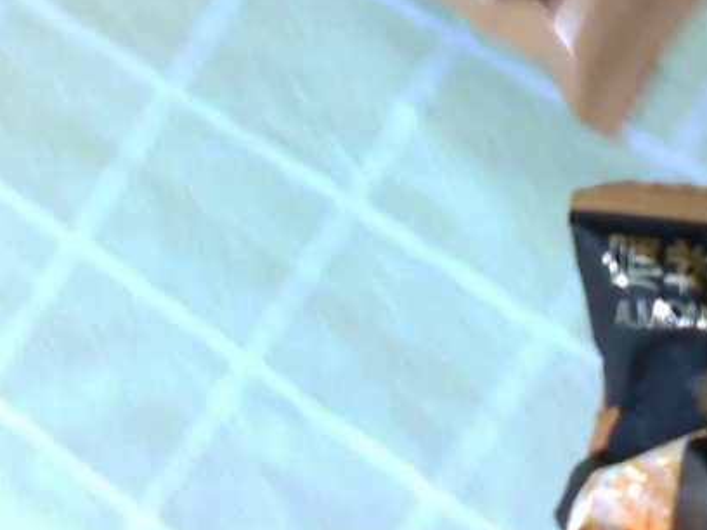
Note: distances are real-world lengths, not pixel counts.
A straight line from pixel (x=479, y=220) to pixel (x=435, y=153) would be 16 mm long.
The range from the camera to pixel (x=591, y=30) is 186 mm.
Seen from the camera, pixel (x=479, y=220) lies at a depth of 206 mm.
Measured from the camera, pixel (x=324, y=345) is 213 mm away.
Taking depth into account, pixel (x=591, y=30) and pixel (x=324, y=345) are 80 mm apart.
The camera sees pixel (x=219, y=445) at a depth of 218 mm.
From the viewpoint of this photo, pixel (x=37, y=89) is 232 mm away.
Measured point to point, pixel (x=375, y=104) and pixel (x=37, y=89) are 77 mm apart.
